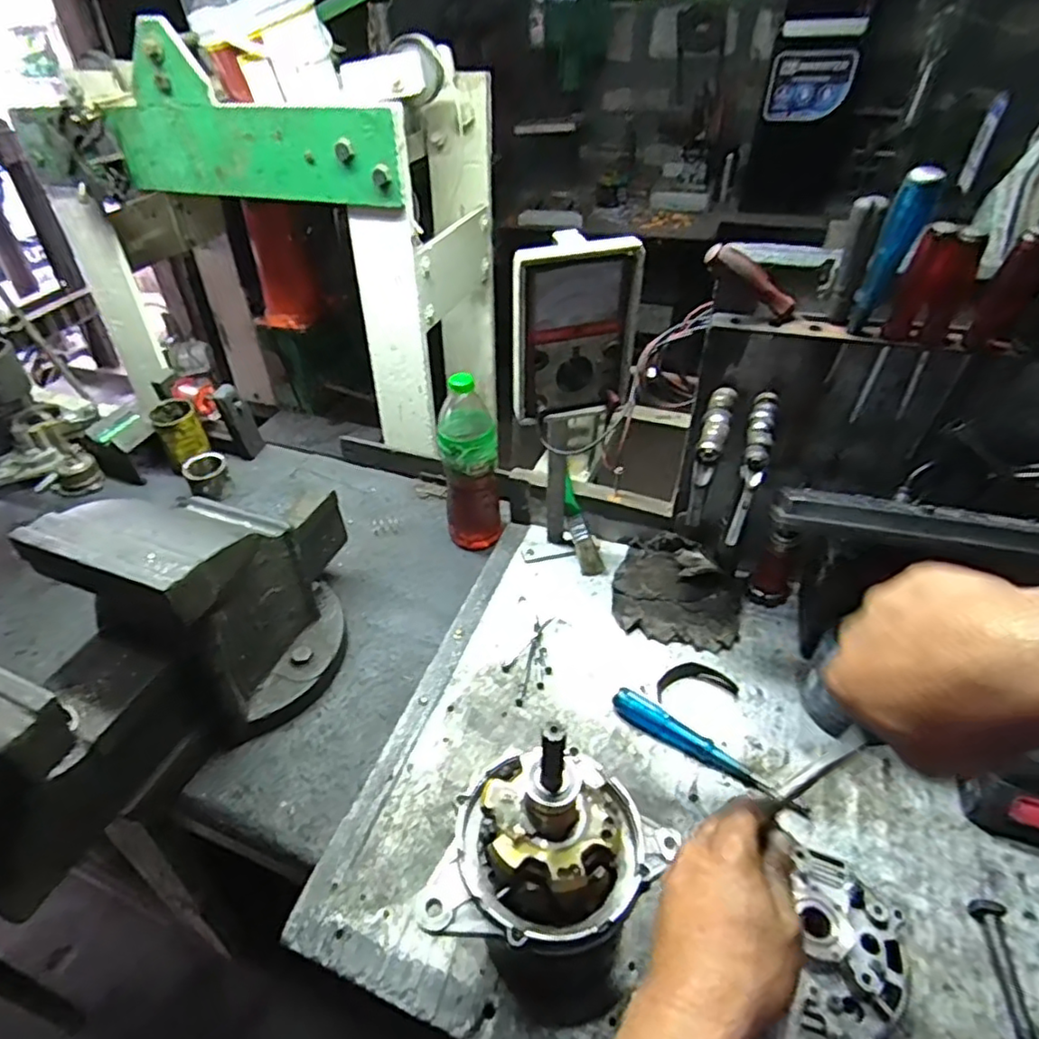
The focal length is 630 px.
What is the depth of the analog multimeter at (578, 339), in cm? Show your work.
Edges: (570, 230), (570, 415)
Actual size across the view ≈ 18.8 cm
Apparent size = 415 − 230 = 185 px
Distance from the camera = focal length × actual size ÷ apparent size = 630 × 18.8 ÷ 185 = 64.0 cm
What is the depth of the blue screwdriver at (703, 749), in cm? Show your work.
Edges: (612, 700), (774, 797)
Actual size across the view ≈ 18.9 cm
Apparent size = √((774 − 612)² + (797 − 700)²) = 189 px
Distance from the camera = focal length × actual size ÷ apparent size = 630 × 18.9 ÷ 189 = 63.0 cm
